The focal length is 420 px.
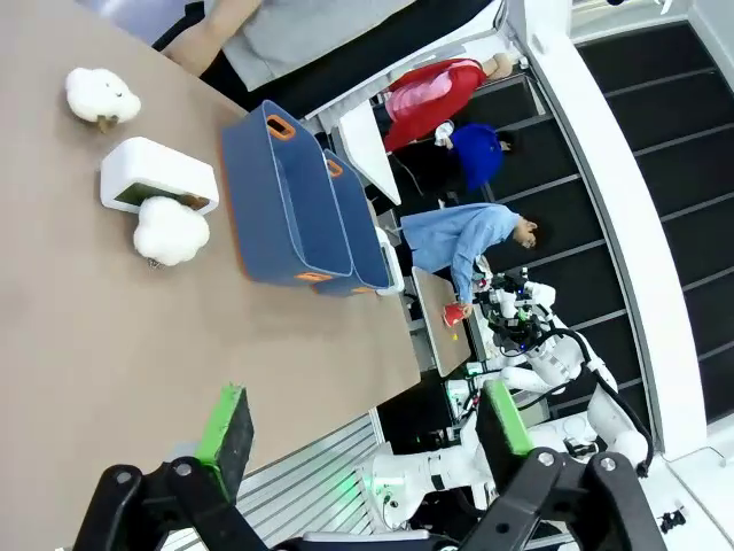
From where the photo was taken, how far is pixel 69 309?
0.985ft

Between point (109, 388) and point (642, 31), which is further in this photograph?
point (642, 31)

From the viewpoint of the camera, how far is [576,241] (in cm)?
297.9

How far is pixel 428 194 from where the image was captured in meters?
3.362

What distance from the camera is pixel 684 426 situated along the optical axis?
2.454 meters

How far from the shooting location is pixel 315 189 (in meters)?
0.744

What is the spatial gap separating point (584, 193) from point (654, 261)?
77.8 centimetres

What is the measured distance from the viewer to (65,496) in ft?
0.765

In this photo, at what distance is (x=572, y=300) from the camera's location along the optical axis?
2.991 meters

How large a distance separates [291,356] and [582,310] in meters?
2.958

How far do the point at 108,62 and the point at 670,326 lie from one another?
11.401ft

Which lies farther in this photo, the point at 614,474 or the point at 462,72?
the point at 462,72

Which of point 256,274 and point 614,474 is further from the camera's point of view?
point 256,274

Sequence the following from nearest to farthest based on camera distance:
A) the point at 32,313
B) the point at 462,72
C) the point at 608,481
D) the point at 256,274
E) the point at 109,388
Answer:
1. the point at 608,481
2. the point at 32,313
3. the point at 109,388
4. the point at 256,274
5. the point at 462,72

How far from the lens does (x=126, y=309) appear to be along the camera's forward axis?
0.363 metres

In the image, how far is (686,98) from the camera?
8.216 ft

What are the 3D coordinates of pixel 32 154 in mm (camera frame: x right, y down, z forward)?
(-313, -119, 286)

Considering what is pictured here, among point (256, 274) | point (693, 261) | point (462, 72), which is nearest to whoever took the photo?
point (256, 274)

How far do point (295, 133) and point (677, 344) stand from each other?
3195 millimetres

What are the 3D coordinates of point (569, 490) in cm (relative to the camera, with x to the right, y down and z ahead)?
(5.2, 5.3, 8.8)

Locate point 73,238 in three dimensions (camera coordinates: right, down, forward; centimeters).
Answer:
(-27.5, -4.1, 32.2)

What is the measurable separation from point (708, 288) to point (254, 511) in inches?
135.16

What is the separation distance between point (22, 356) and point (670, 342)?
11.491ft
